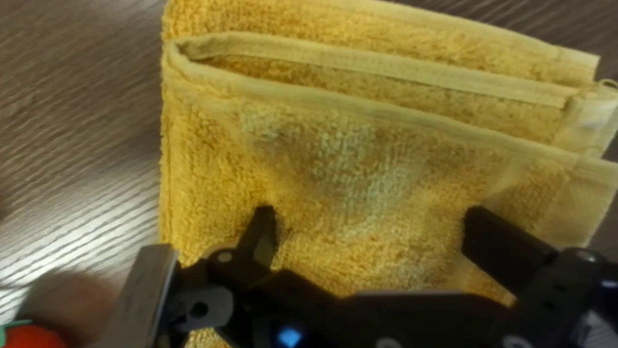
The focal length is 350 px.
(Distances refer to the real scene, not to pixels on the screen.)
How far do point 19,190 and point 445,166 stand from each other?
0.613 feet

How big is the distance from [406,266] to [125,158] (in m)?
0.131

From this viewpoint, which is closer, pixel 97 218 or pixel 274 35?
pixel 274 35

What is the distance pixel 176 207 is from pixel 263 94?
0.060 metres

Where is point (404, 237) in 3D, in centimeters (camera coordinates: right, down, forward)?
(4.1, 2.7, 15.2)

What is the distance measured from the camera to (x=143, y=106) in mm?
144

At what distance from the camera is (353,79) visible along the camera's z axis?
13.2 centimetres

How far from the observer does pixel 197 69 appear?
125mm

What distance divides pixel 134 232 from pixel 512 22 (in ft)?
0.593

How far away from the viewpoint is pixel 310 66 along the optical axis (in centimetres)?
13.2

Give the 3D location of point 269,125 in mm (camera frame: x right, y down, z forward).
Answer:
(-15, -18, 130)

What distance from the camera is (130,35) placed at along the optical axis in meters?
0.133

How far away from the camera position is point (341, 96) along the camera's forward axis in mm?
128

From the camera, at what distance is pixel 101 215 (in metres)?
0.165

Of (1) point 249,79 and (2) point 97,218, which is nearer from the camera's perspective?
(1) point 249,79

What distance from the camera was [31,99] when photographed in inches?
5.67

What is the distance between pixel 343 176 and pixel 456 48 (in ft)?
0.206

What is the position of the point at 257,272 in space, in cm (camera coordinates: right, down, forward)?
(-1.5, 2.9, 10.4)

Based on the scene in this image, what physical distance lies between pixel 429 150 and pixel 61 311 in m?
0.203

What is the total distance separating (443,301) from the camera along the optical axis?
0.089 metres
